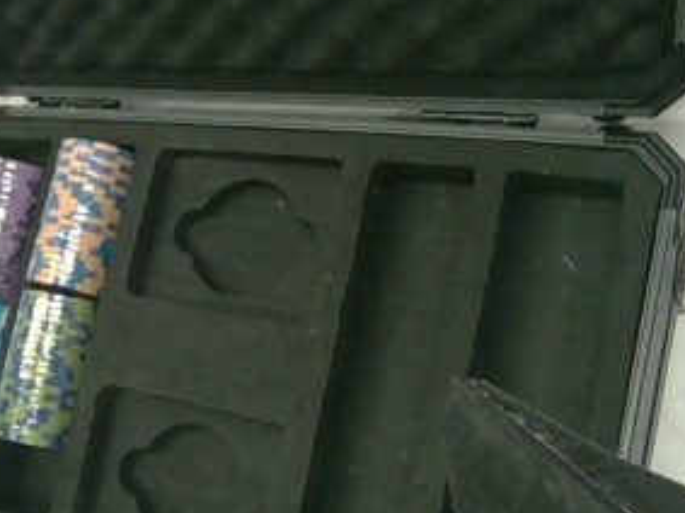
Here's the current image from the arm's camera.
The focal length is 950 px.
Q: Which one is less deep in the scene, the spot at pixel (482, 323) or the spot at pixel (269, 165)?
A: the spot at pixel (482, 323)
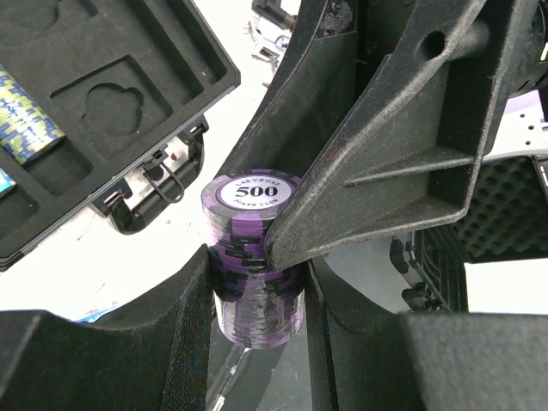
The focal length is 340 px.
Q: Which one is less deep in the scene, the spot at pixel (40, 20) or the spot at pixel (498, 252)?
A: the spot at pixel (40, 20)
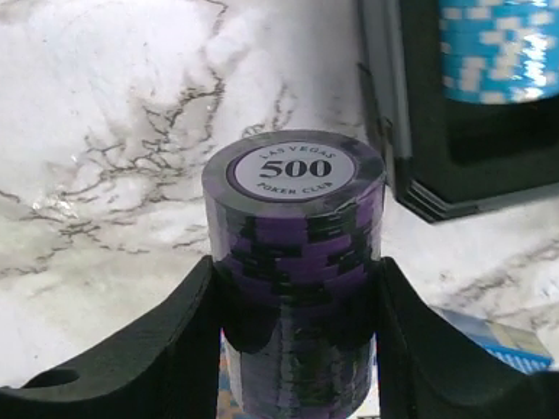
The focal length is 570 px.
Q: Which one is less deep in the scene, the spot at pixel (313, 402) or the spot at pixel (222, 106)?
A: the spot at pixel (313, 402)
